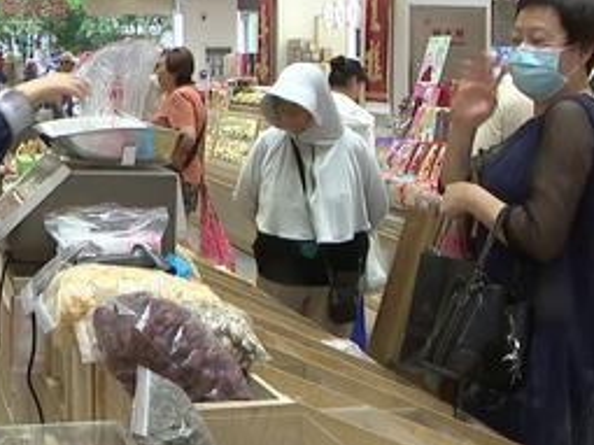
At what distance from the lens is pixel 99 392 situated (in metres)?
2.18

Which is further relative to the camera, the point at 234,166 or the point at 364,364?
the point at 234,166

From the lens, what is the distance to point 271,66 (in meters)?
20.3

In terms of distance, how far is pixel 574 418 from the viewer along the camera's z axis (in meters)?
3.36

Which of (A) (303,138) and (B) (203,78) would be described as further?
(B) (203,78)

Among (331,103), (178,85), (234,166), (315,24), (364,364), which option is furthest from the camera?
(315,24)

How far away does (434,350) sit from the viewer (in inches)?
129

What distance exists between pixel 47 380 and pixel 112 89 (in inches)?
47.9

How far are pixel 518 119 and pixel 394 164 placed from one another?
10.9 feet

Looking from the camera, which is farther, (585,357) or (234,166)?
(234,166)

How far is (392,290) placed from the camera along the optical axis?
12.7 ft

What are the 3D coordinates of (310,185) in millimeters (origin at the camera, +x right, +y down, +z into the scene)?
(56, -154, 5360)

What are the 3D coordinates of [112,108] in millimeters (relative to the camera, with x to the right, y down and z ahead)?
(-524, -325, 3674)

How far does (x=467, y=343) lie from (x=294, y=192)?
89.3 inches

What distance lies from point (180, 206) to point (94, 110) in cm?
51

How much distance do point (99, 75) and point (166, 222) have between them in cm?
72

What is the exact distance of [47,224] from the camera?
10.3ft

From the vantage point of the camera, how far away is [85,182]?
3200mm

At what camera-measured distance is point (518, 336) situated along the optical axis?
3273 mm

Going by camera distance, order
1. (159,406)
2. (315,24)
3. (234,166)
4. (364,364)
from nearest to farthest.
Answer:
1. (159,406)
2. (364,364)
3. (234,166)
4. (315,24)

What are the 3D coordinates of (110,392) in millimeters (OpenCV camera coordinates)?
(-301, 275, 2097)

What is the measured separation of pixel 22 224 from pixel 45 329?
834 millimetres

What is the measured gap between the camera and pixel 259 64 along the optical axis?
2112cm
